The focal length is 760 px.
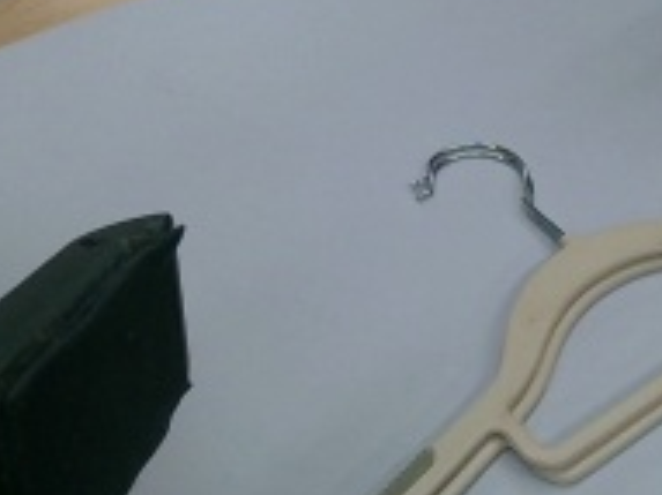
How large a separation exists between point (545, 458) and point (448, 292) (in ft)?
0.256

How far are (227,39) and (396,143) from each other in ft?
0.427

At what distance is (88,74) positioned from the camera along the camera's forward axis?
0.408 metres

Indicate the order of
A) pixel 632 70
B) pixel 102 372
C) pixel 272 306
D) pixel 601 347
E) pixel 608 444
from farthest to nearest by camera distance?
pixel 632 70 > pixel 272 306 > pixel 601 347 > pixel 608 444 > pixel 102 372

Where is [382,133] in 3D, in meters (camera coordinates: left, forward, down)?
(-0.026, 0.365, -0.056)

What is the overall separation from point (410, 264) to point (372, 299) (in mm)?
23

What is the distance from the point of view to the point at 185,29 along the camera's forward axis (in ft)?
1.426

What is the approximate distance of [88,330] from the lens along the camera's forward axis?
0.251 ft

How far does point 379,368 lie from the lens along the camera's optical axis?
27.4 centimetres

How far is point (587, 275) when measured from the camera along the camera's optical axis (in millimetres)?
290

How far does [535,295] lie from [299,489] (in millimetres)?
113

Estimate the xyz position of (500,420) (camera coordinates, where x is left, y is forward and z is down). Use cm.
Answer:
(-5.8, 25.1, 5.8)

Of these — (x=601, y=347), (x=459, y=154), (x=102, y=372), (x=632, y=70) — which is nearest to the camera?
(x=102, y=372)

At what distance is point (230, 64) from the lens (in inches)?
16.13

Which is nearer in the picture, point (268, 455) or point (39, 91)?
point (268, 455)

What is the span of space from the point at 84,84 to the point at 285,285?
0.581 feet

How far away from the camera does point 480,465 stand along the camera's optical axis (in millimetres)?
245

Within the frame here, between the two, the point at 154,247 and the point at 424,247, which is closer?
the point at 154,247

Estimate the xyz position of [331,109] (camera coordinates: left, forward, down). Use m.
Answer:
(-0.001, 0.380, -0.070)

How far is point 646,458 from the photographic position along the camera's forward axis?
242 millimetres

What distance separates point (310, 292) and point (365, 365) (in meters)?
0.040

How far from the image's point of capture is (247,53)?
0.416 meters

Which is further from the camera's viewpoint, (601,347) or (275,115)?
(275,115)
